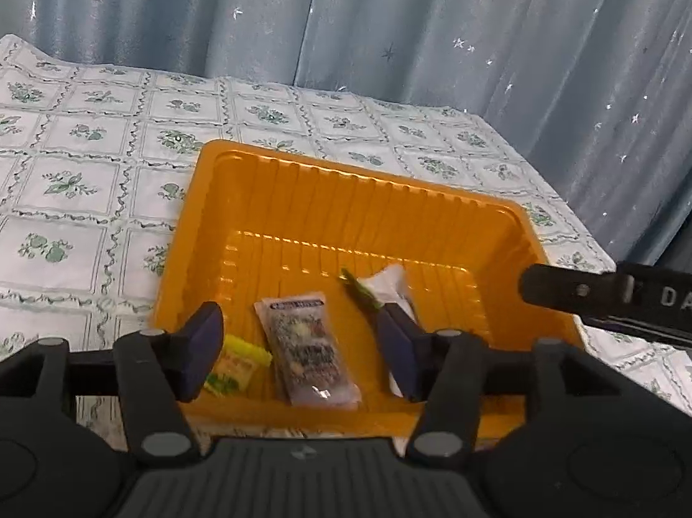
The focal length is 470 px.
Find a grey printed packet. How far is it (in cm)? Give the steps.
Pixel: (309, 350)
Edge pixels: (274, 366), (336, 343)
Span in pixels = √((336 − 274)² + (366 − 343)²) = 66 px
Physical span ≈ 4.0 cm
Depth = focal length × physical span / span in pixels = 470 × 4.0 / 66 = 28.5 cm
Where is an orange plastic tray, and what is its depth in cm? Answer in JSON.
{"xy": [365, 192], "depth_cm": 35.5}
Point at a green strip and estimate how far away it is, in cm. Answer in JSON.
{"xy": [360, 290], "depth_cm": 33.5}
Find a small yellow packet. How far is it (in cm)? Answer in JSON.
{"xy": [237, 366], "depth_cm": 26.4}
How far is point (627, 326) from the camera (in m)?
0.142
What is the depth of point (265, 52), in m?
0.624
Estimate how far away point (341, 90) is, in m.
0.729
